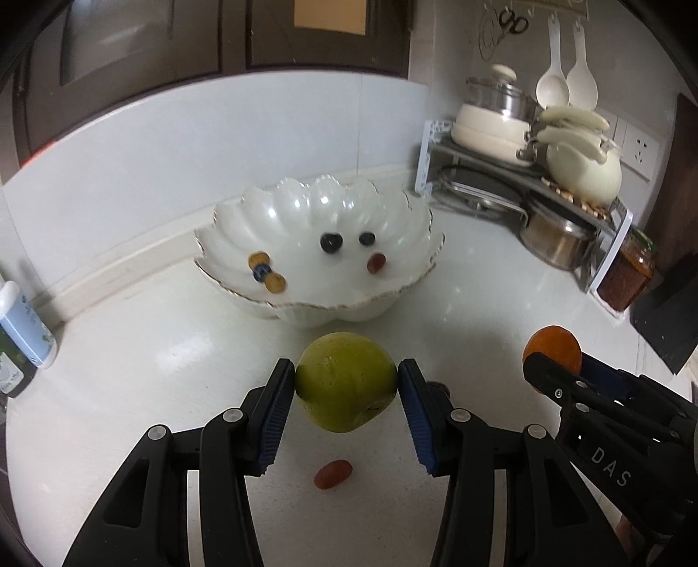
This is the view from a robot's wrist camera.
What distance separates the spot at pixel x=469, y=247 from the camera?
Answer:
around 398 mm
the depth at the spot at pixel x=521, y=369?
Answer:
around 235 mm
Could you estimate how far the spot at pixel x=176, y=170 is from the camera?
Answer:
around 281 mm
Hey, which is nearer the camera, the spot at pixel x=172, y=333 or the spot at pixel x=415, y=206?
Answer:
the spot at pixel x=172, y=333
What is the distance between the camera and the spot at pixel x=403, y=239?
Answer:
around 340 mm
